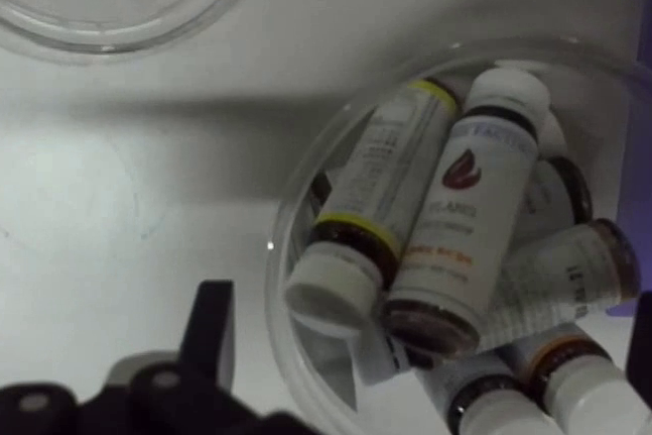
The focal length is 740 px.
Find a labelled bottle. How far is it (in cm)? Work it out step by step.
Location: (443, 287)
Endpoints: (426, 196), (514, 224)
Apparent size = √((514 - 426)² + (224 - 196)²) = 92 px
Real size ≈ 2.3 cm
Distance = focal length · real size / apparent size = 740 · 2.3 / 92 = 18.5 cm
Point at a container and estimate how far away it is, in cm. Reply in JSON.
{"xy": [641, 152], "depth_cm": 25.2}
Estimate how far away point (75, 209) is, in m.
0.242
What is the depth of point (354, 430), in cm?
27.0
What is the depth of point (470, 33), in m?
0.237
